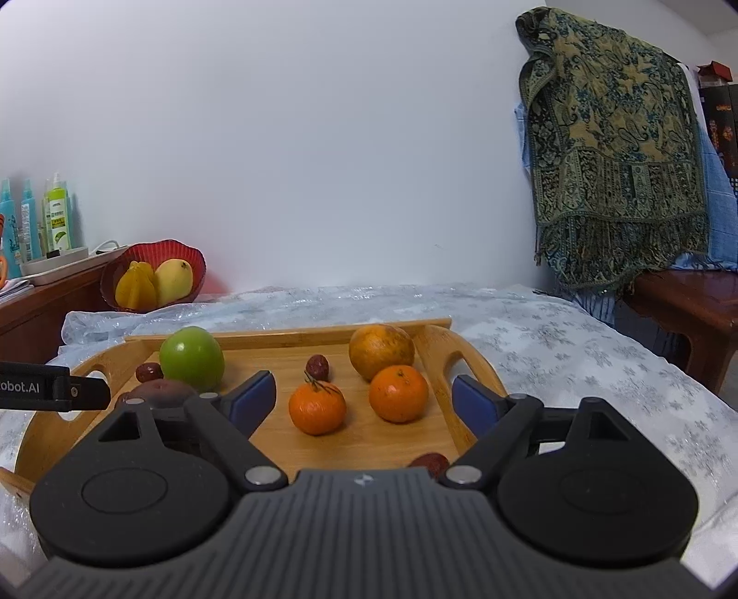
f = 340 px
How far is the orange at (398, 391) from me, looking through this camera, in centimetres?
22.5cm

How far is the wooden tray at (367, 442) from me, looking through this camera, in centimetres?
21.6cm

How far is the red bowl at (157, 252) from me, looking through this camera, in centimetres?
62.8cm

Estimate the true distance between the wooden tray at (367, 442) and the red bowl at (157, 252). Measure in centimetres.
63.2cm

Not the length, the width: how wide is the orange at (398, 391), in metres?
0.042m

